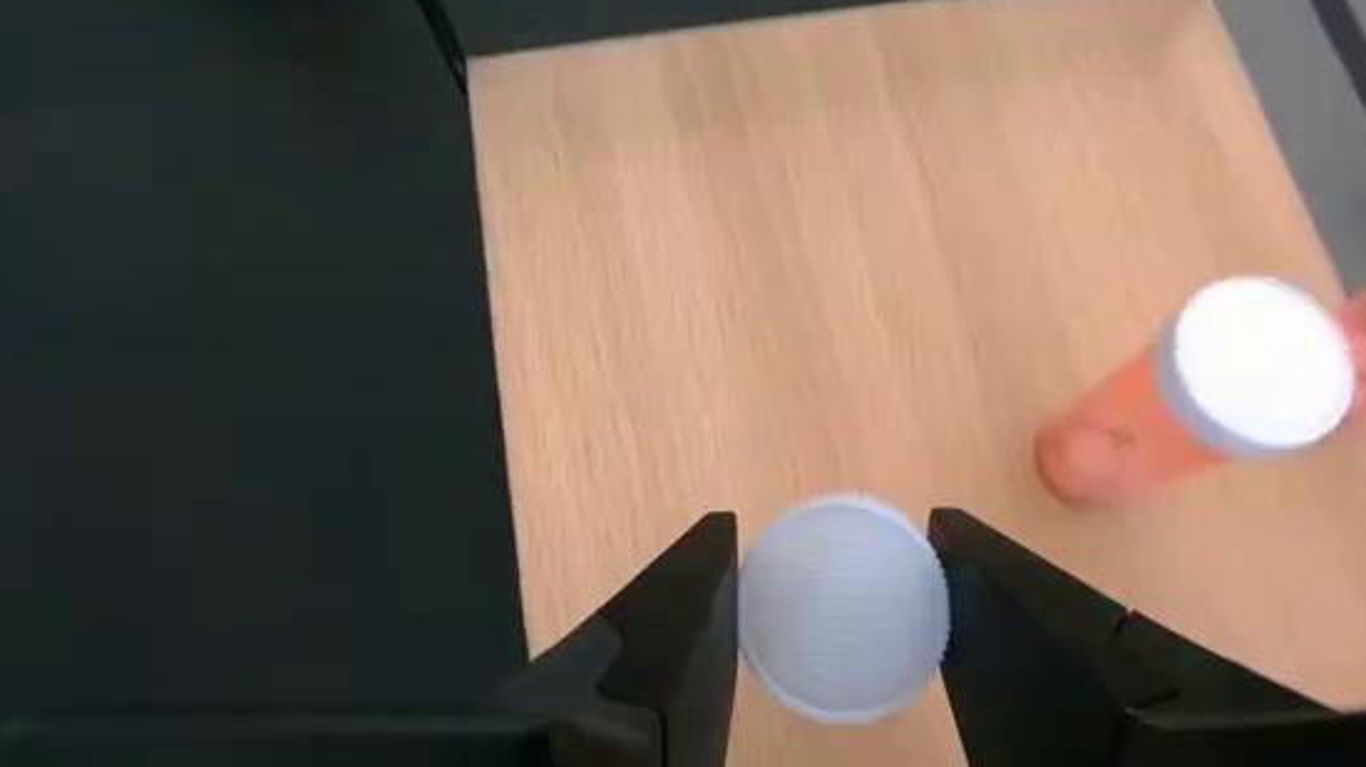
Quick one: is the bottle @ (1235, 390) under 1 centimeter wide? Format: JSON
=> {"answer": false}
How long is it, the bottle @ (1235, 390)? Answer in cm. Format: JSON
=> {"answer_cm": 6.1}
Which is the more distant of the bottle @ (1235, 390) and the white cap @ (843, 619)? Format: JSON
=> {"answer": "bottle"}
